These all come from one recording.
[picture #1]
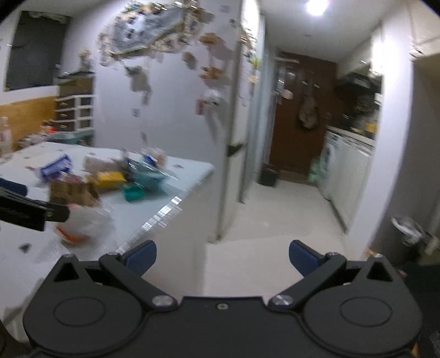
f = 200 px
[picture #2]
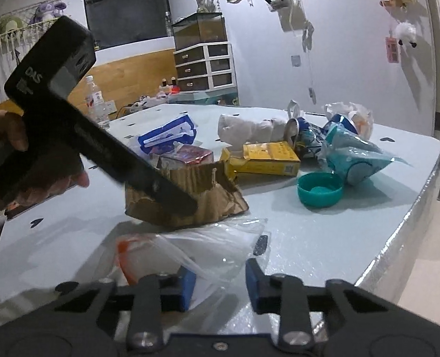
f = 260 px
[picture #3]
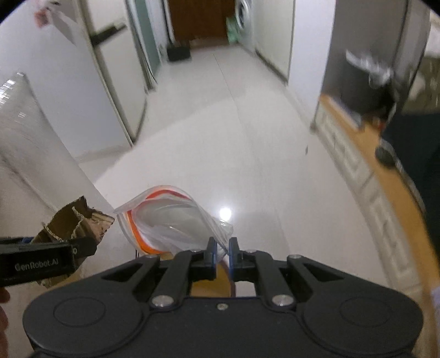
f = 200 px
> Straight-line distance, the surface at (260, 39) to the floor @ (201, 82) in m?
They're about 0.78 meters apart.
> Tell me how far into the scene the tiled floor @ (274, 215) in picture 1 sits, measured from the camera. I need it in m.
Around 1.95 meters.
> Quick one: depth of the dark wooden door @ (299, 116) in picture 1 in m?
Estimated at 2.87 meters.
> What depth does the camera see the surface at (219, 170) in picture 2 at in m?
That's 0.28 meters.
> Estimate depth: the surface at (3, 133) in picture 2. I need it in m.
Roughly 0.15 meters from the viewpoint.
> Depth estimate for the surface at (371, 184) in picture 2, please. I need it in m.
About 0.26 meters from the camera.
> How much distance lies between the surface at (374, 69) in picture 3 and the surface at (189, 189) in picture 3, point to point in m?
I get 1.00 meters.
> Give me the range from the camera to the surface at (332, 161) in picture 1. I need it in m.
Maybe 2.29 meters.
